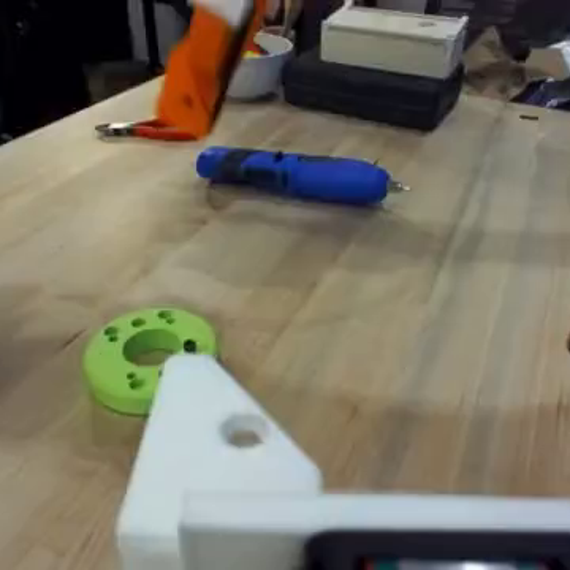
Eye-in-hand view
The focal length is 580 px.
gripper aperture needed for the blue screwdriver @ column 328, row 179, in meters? 0.042
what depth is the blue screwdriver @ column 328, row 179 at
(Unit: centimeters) 58.3
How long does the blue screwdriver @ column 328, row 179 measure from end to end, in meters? 0.229
